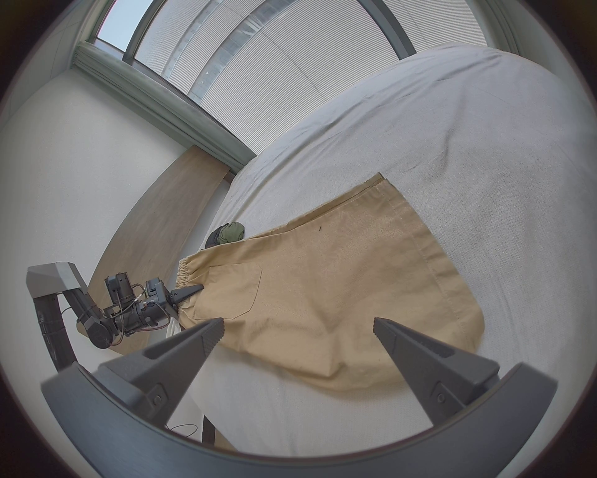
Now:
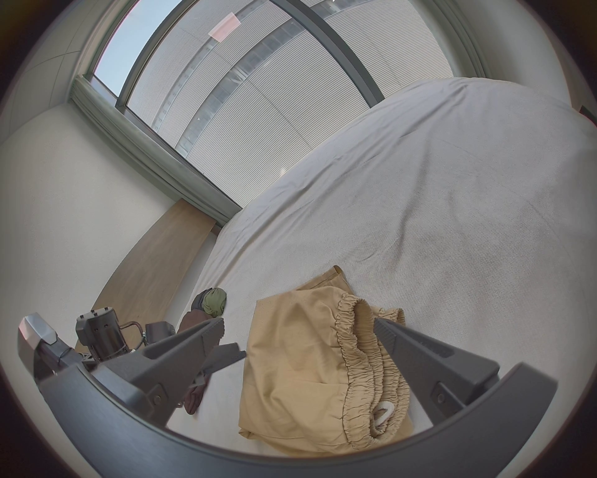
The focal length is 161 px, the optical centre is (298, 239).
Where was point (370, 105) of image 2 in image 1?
[401, 58]
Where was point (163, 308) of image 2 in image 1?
[175, 252]
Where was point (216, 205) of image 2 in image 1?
[231, 151]
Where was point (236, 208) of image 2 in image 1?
[251, 155]
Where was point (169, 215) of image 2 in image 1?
[181, 161]
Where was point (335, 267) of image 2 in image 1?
[379, 173]
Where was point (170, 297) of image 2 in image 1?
[183, 242]
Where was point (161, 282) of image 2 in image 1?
[174, 226]
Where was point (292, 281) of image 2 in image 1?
[324, 198]
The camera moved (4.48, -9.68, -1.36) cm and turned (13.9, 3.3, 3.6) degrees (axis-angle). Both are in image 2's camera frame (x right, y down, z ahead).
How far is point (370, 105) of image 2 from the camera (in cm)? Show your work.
In image 1: (401, 58)
Lens distortion: too large to triangulate
Estimated depth ≈ 86.5 cm
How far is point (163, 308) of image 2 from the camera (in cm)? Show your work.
In image 1: (175, 252)
Lens distortion: too large to triangulate
Estimated depth ≈ 73.2 cm
